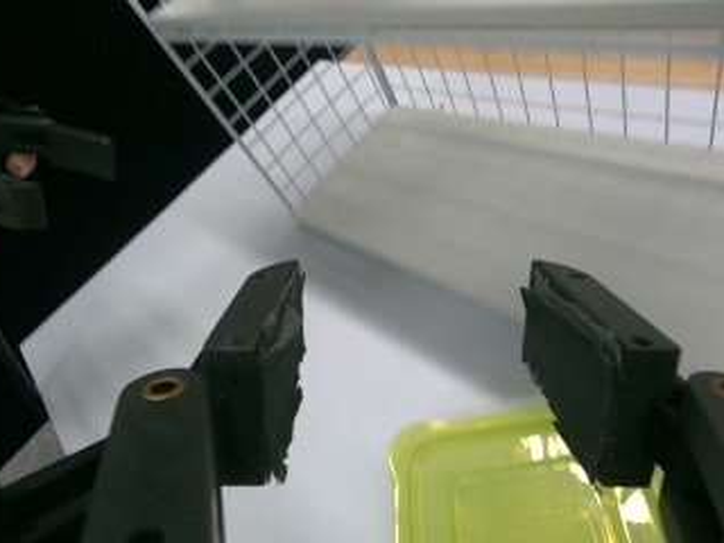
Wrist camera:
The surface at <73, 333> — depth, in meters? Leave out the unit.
0.513
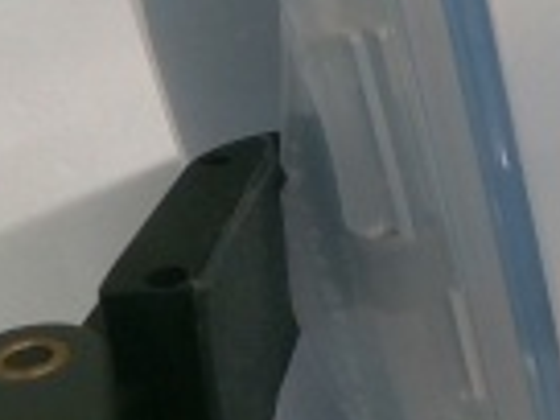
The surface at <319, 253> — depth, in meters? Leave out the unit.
0.111
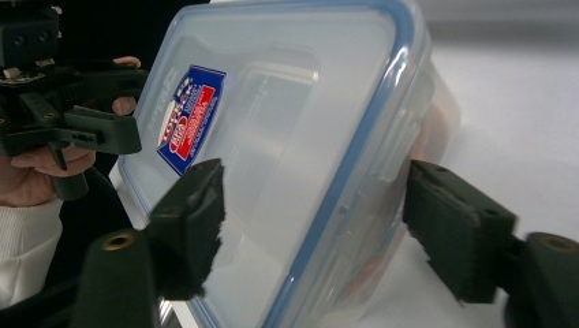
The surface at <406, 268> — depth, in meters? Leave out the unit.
0.128
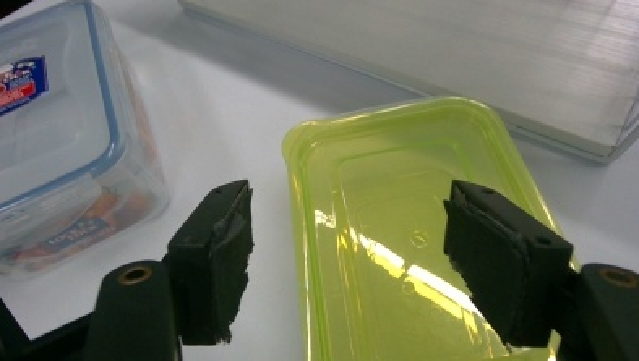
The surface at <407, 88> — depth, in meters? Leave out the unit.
0.260
